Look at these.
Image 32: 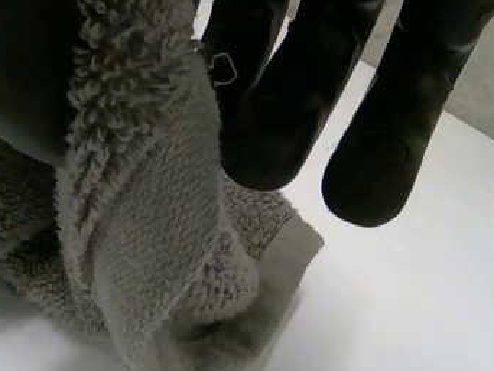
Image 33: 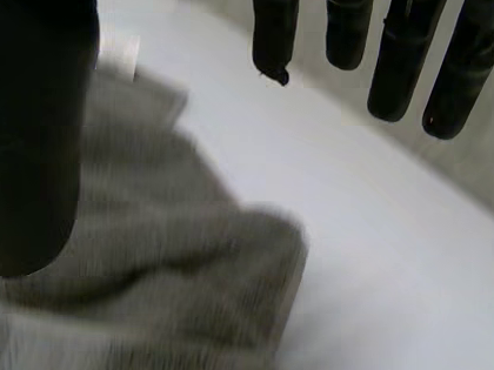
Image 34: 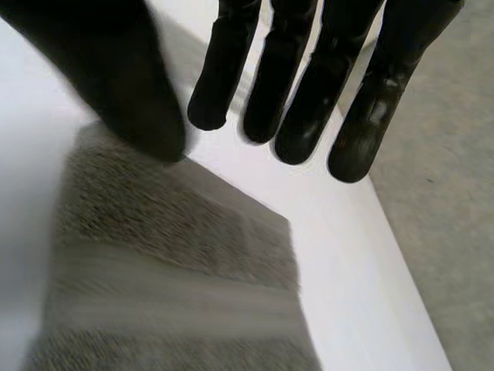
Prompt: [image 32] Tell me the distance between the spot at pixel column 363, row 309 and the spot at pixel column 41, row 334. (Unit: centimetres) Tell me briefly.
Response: Approximately 16.7 cm.

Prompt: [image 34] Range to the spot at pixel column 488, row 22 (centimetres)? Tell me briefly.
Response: Depth: 63.4 cm.

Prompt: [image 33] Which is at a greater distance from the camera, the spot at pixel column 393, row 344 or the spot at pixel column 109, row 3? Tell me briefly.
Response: The spot at pixel column 109, row 3 is further away.

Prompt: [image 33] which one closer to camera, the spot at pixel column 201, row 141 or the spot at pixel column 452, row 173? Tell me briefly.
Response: That's the spot at pixel column 201, row 141.

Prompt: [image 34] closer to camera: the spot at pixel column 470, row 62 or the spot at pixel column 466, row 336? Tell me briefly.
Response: The spot at pixel column 466, row 336, I think.

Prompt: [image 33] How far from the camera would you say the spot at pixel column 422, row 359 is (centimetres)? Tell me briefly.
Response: It's 31.7 cm away.

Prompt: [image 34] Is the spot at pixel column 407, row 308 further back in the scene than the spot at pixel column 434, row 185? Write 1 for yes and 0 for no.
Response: 0

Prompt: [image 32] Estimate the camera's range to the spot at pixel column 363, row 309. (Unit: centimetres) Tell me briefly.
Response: Somewhere near 29.5 cm.

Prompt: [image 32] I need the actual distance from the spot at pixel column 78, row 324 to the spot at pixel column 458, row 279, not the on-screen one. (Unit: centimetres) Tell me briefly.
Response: It's about 25.2 cm.

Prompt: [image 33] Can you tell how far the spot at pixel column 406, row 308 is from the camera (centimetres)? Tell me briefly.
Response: That's 35.9 cm.

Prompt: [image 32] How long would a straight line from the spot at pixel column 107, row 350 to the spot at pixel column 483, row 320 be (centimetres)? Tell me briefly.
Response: 23.1 cm or so.

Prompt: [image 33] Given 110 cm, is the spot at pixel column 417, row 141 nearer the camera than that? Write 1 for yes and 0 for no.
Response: 1

